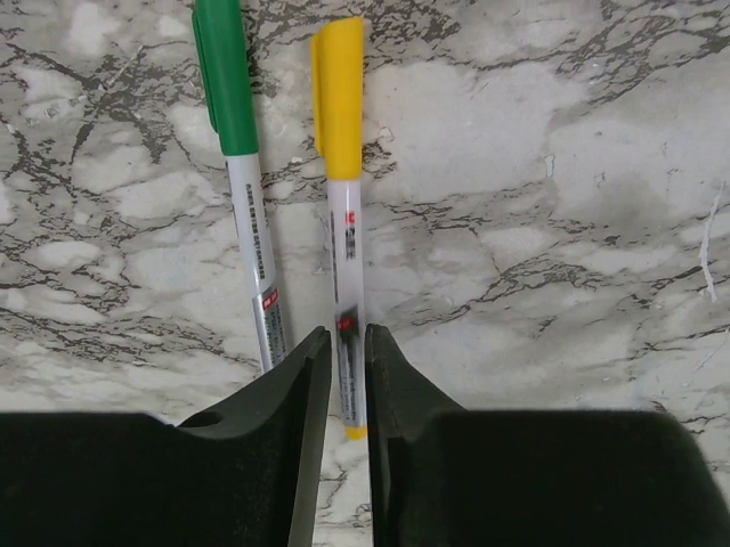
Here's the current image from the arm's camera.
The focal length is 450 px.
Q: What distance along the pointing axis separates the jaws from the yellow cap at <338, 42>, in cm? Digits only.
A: 3.8
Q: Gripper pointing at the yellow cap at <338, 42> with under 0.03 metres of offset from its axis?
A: No
